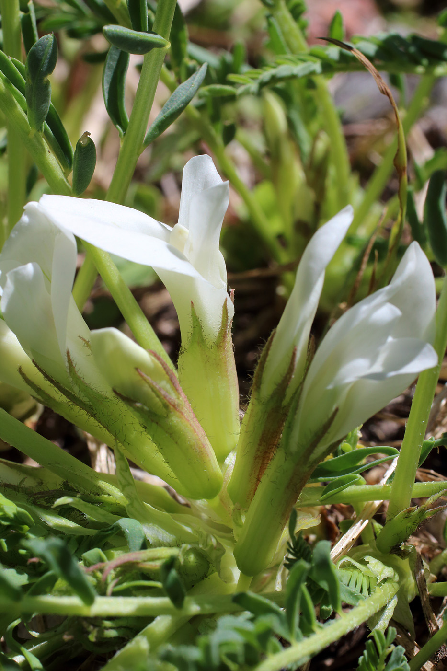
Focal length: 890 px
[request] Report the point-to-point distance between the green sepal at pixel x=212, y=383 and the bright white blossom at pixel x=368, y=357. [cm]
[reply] about 1.7 cm
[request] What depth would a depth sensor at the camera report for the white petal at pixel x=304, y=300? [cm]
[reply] about 6.7 cm
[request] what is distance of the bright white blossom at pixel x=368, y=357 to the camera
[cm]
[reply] about 6.5 cm
